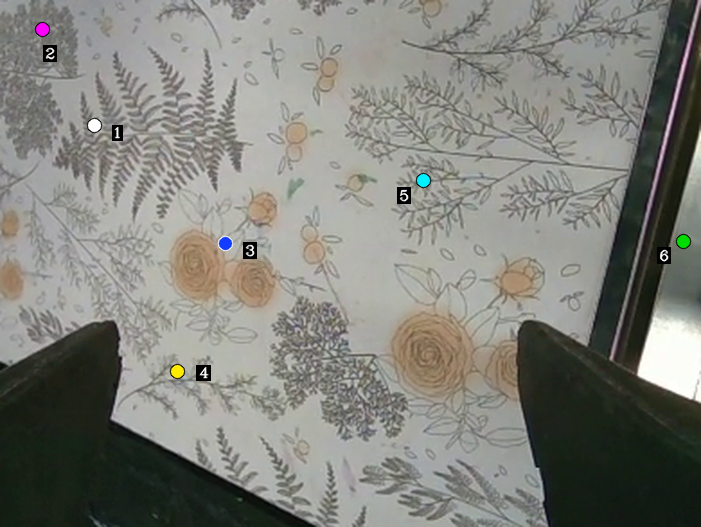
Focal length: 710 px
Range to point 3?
Around 15.1 inches
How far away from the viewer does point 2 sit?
Around 17.6 inches
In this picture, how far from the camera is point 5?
Around 12.7 inches
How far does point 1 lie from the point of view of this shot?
Around 16.9 inches
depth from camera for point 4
Around 16.1 inches
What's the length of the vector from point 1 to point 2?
Around 3.2 inches
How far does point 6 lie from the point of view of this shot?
Around 10.6 inches
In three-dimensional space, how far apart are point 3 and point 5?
Around 4.8 inches
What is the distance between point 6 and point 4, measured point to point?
Around 10.8 inches
